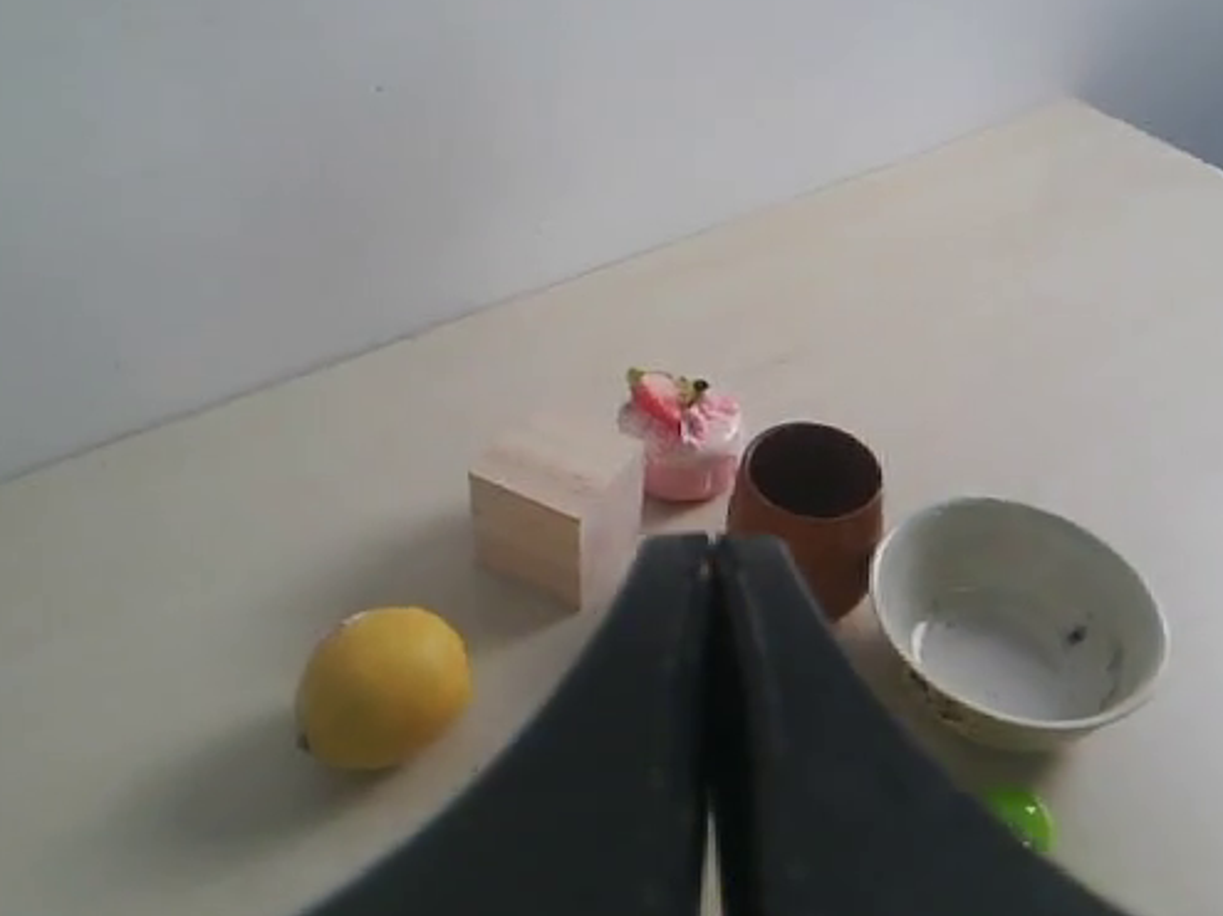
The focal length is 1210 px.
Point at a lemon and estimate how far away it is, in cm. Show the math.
Pixel: (387, 679)
Endpoints: (298, 688), (469, 688)
Span in pixels = 469 - 298 = 171 px
Actual span: about 6.6 cm
Depth = focal length * actual span / span in pixels = 1210 * 6.6 / 171 = 46.7 cm
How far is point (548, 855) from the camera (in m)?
0.07
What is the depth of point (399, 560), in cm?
59.9
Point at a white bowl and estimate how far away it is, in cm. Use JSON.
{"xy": [1026, 627], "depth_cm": 57.9}
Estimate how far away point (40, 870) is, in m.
0.47
